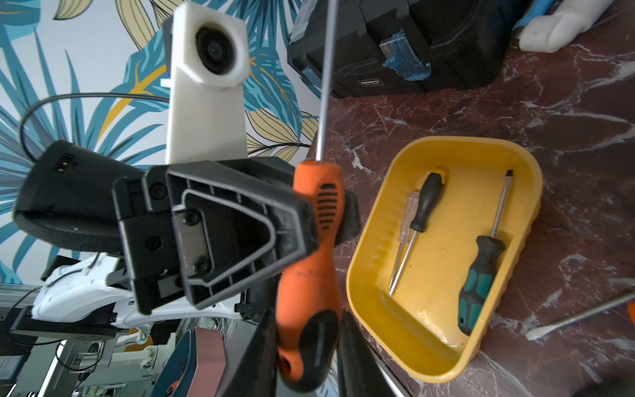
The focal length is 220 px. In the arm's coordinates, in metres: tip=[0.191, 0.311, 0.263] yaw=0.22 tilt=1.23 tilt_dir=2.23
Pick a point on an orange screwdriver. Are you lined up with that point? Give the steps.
Orange screwdriver: pixel (309, 299)
Going straight down, the gripper lands at: (479, 335)
Offset right in the picture ≈ 0.020 m (measured in the arm's xy plane; from this camera angle, the point appears left of the landing spot)
Offset up in the picture ≈ 0.005 m
Picture right, in the arm's axes = (cos(yaw), sin(yaw)) = (cos(0.22), sin(0.22)) = (0.976, 0.218)
Picture up, in the arm's axes = (-sin(yaw), cos(yaw)) = (-0.218, 0.976)
Move = offset right × picture right + offset up × picture up = 0.020 × (0.976, 0.218) + 0.005 × (-0.218, 0.976) = (0.018, 0.009) m
Goal = tip + move = (0.191, 0.311) + (0.018, 0.009) = (0.209, 0.320) m
Distance to move = √(0.018² + 0.009²) = 0.02012 m
Lined up (within 0.02 m)? 0.02012 ≥ 0.02, so no
